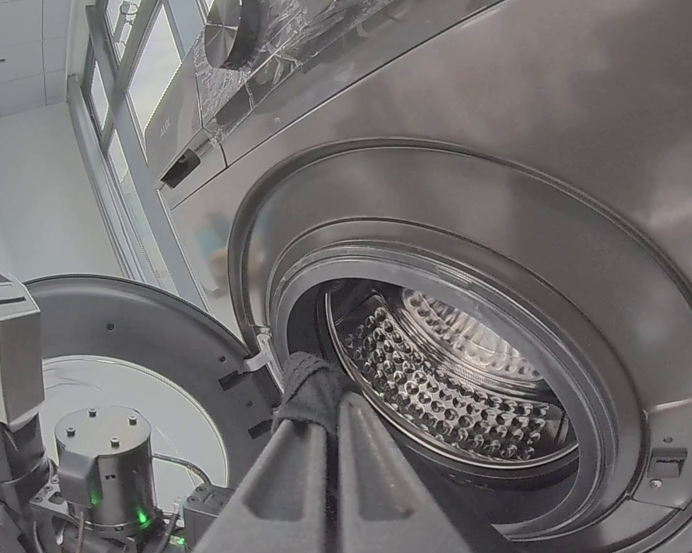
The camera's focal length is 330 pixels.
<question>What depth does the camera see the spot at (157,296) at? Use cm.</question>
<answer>33.6 centimetres</answer>
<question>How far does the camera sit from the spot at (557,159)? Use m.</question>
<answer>0.114 metres</answer>
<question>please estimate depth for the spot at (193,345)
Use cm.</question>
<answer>34.9 centimetres</answer>
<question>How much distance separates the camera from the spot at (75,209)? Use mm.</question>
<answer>2868 millimetres</answer>
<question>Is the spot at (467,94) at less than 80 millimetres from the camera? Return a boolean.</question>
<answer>False</answer>
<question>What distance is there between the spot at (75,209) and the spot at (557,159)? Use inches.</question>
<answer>163.4 inches</answer>
